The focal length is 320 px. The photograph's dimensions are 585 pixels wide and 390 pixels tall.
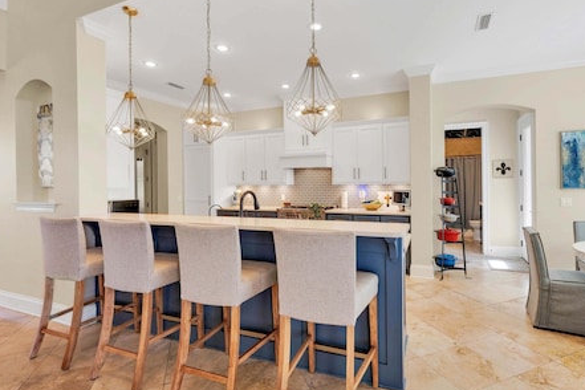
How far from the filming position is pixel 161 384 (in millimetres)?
2304

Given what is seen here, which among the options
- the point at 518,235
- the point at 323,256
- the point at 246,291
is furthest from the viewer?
the point at 518,235

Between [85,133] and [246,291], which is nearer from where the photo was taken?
[246,291]

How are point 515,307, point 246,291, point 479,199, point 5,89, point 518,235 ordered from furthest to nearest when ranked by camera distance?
point 479,199, point 518,235, point 5,89, point 515,307, point 246,291

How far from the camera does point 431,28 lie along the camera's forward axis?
316 cm

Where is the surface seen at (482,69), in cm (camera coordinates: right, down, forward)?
(269, -177, 418)

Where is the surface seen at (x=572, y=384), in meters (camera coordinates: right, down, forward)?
(1.85, 1.24, 1.96)

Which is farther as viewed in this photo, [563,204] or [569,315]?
[563,204]

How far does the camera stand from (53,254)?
267 cm

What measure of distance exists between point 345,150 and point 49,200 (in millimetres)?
3915

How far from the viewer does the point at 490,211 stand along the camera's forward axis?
5.60m

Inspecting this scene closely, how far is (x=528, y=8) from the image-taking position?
2705 mm

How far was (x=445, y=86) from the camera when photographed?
450 cm

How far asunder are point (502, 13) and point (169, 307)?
4059mm

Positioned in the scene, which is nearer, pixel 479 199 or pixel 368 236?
pixel 368 236

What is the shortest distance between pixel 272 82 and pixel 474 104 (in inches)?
120

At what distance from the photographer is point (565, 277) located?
8.66 feet

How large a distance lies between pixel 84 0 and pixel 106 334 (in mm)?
2970

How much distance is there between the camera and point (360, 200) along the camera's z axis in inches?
217

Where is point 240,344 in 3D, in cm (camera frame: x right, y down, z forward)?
(-37, 114, 257)

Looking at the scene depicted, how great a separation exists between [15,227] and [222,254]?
3145 mm

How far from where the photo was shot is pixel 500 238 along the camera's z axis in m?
5.52

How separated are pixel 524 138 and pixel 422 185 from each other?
2337mm
